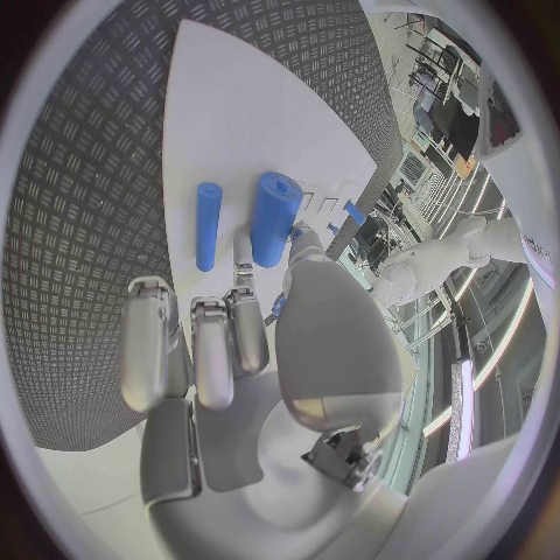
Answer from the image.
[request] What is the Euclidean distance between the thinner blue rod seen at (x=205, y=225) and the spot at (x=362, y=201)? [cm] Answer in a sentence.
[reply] My estimate is 42.7 cm.
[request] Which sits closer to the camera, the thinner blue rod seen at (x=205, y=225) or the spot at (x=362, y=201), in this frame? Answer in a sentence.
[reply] That would be the thinner blue rod seen at (x=205, y=225).
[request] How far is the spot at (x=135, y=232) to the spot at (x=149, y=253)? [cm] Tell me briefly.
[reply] Somewhere around 1.7 cm.
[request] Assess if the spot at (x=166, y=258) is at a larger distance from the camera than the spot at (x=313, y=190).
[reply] no
